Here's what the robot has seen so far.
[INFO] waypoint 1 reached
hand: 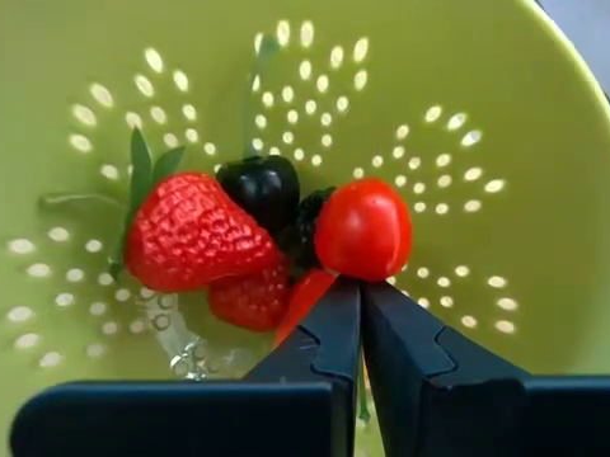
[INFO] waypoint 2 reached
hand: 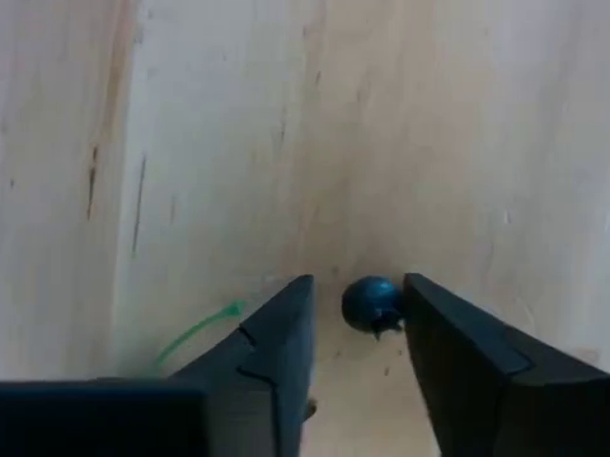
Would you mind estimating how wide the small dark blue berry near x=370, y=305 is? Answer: 1.6 centimetres
